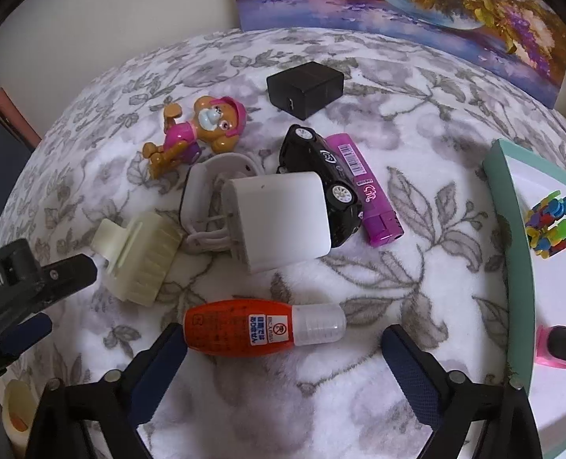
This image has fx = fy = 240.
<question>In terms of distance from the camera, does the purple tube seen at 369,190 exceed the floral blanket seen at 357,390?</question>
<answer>yes</answer>
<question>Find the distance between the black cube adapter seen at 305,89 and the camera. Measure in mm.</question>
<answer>Approximately 154 mm.</answer>
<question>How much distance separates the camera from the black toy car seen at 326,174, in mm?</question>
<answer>The camera is 115 mm from the black toy car seen at 326,174.</answer>
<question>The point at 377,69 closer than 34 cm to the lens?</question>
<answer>yes</answer>
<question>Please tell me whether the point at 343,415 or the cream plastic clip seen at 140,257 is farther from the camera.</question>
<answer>Looks like the cream plastic clip seen at 140,257.</answer>
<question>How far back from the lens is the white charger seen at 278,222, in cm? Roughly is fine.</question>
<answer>Depth: 10 cm.</answer>
